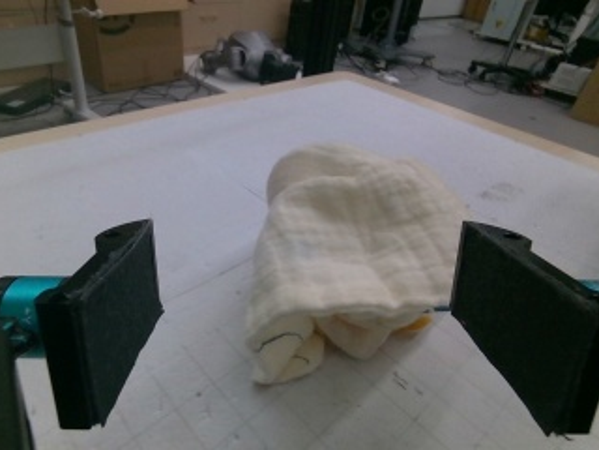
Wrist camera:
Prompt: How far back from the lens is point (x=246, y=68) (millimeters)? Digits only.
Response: 2403

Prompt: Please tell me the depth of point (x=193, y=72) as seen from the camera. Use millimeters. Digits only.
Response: 2464

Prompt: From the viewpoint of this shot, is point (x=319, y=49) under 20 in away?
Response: no

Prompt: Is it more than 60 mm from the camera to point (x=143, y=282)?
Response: yes

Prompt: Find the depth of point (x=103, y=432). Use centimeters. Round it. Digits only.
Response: 16

